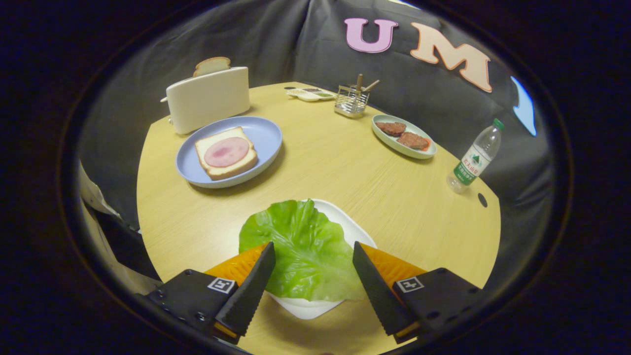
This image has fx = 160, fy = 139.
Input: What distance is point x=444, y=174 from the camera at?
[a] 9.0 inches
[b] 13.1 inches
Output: b
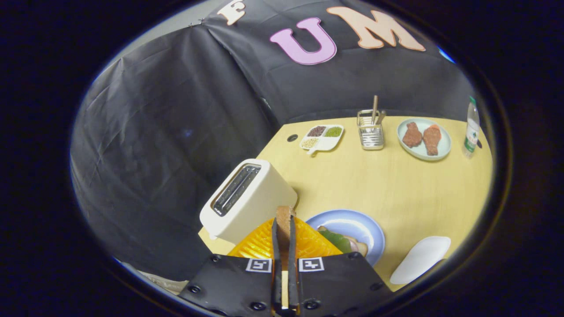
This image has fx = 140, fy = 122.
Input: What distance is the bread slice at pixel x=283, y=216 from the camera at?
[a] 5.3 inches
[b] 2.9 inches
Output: a
